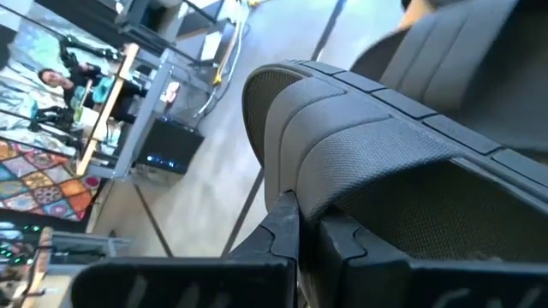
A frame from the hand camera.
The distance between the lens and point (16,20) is 3.095 metres.
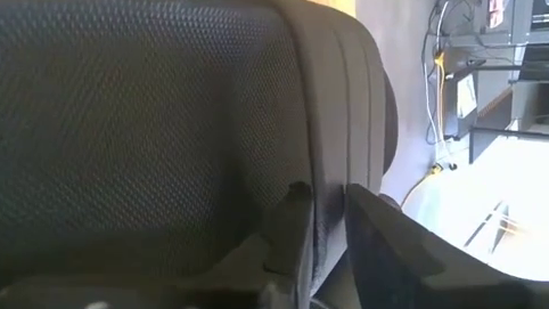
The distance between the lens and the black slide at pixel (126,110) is 0.091 metres.
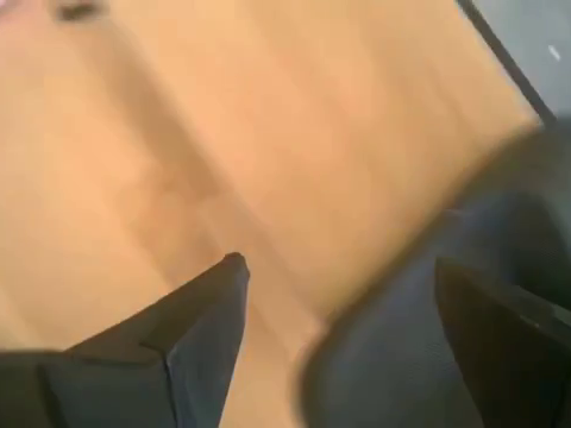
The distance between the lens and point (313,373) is 0.323 metres.
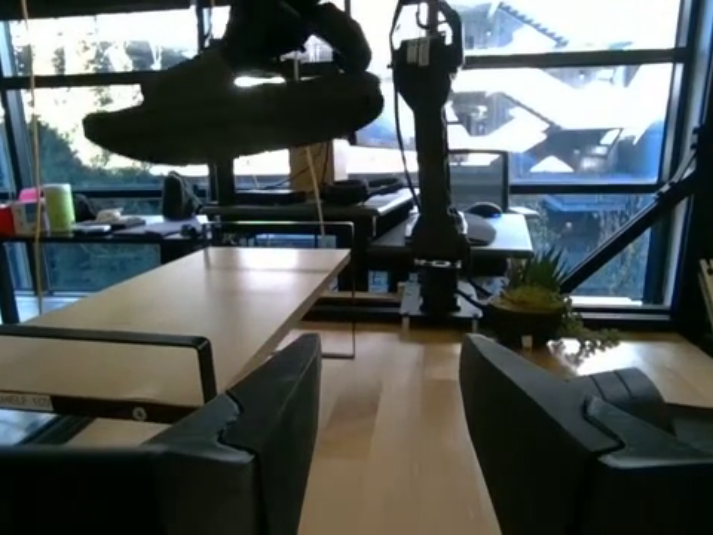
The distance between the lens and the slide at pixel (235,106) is 0.368 metres.
